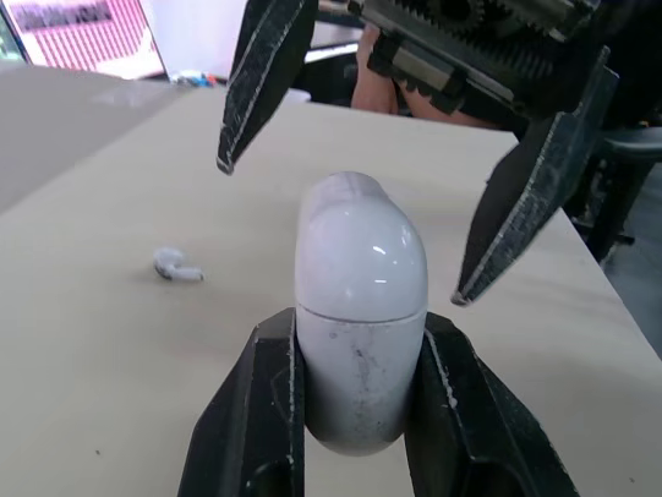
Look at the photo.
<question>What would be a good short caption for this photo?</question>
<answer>Robot gripper holding a white earbud case</answer>
<question>What's the distance to the earbud case at pixel column 359, row 306 from the camera position? Reply in plain English.</question>
<answer>Roughly 67 millimetres.</answer>
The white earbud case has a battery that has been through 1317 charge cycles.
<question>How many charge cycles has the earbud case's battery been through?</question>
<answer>The earbud case's battery has been through 1317 charge cycles.</answer>
<question>How far should the jaws open to grab the earbud case at pixel column 359, row 306? Reply in plain English.</question>
<answer>Around 19 millimetres, I'd say.</answer>
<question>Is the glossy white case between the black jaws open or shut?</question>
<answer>The white case is shut.</answer>
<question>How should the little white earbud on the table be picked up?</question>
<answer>Gently, with a light pinch.</answer>
